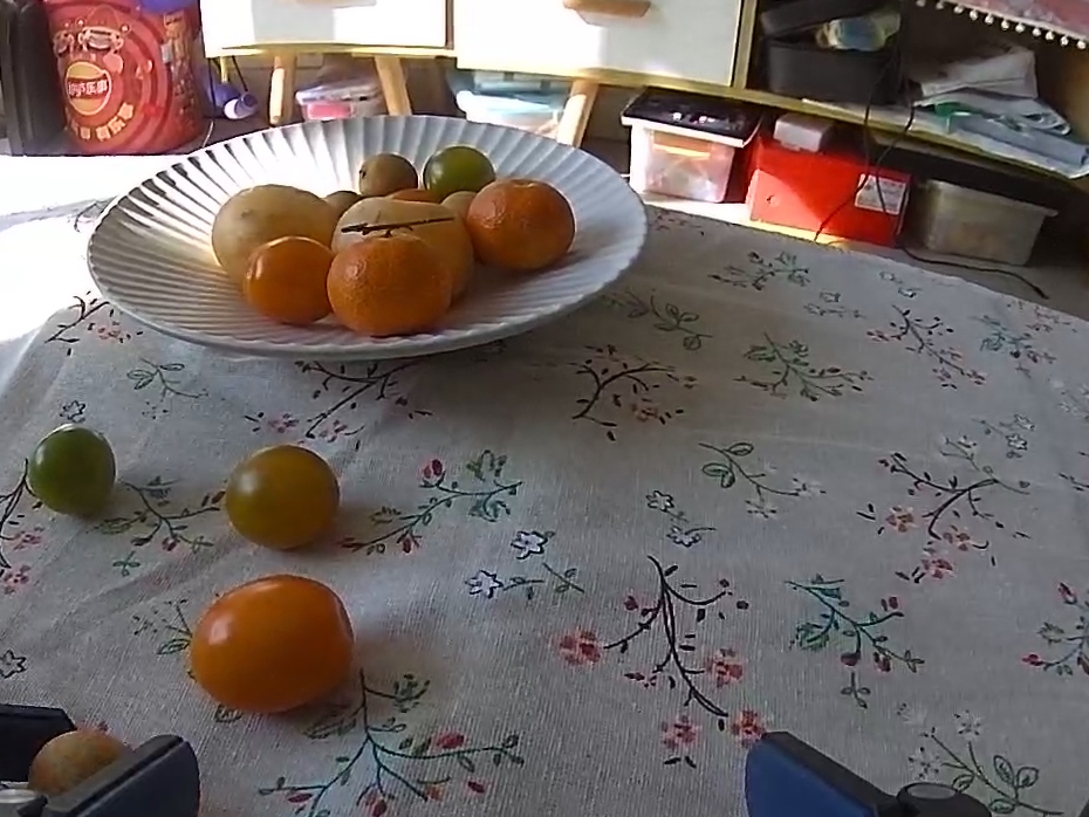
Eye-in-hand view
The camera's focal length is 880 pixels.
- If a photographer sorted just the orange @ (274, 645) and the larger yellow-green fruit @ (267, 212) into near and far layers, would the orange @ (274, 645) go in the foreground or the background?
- the foreground
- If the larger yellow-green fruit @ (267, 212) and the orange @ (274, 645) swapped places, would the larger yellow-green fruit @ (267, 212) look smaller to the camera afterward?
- no
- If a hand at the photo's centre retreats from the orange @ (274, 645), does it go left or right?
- right
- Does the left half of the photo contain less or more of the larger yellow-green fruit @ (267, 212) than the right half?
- more
